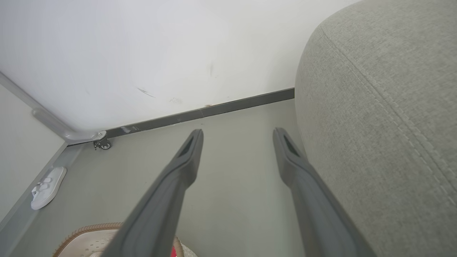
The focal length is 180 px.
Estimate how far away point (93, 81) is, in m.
0.596
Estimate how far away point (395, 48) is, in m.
0.149
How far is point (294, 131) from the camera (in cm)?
54.0
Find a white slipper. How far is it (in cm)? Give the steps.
Pixel: (46, 187)
Edge pixels: (41, 181), (55, 195)
Apparent span = √((55 − 41)² + (195 − 181)²) = 20 px
True span ≈ 7.4 cm
Distance from the camera = focal length × true span ÷ apparent span = 180 × 7.4 ÷ 20 = 66.6 cm
